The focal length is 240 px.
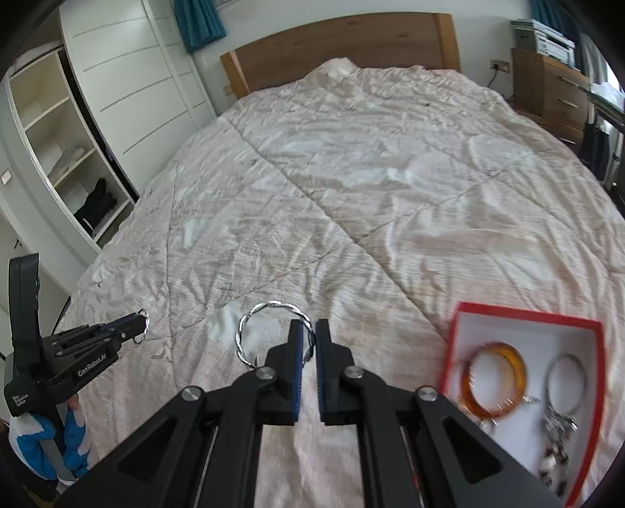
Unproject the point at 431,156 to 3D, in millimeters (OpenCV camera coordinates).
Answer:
(241, -212, 397)

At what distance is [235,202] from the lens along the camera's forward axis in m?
0.443

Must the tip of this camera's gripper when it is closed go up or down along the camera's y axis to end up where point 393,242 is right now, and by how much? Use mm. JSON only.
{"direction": "up", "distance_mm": 62}

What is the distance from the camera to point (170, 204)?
0.596 meters

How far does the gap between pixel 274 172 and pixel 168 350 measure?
1.307 ft

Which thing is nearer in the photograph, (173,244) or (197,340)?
(197,340)

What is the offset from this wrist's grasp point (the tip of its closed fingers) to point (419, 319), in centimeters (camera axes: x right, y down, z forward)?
(10.8, 1.9, 8.5)

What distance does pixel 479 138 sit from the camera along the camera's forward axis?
41.1 centimetres

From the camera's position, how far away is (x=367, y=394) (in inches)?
2.64

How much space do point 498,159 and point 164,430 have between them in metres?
0.594

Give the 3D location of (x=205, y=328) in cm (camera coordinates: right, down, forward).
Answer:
(-13.1, 8.2, 27.4)

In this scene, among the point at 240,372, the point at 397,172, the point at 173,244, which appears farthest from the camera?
the point at 173,244

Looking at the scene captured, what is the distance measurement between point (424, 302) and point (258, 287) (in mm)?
194

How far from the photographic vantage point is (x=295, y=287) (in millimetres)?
279

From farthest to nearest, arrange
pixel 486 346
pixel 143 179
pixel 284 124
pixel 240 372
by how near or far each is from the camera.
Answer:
pixel 143 179, pixel 284 124, pixel 240 372, pixel 486 346

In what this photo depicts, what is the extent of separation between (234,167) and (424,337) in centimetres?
57.6

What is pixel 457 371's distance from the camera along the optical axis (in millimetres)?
170

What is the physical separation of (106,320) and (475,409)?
568mm

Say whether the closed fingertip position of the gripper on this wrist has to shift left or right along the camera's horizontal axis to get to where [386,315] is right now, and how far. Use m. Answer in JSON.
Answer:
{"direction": "right", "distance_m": 0.076}

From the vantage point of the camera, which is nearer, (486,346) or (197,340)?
(486,346)

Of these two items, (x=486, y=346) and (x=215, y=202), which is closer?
(x=486, y=346)

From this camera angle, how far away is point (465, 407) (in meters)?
0.145

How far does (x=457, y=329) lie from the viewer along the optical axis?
16.6 cm

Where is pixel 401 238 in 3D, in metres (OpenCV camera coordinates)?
(0.113, -0.030, 0.277)

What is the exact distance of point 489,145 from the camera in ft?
1.270

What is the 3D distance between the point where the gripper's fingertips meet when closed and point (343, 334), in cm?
10.8

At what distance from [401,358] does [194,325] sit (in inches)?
9.92
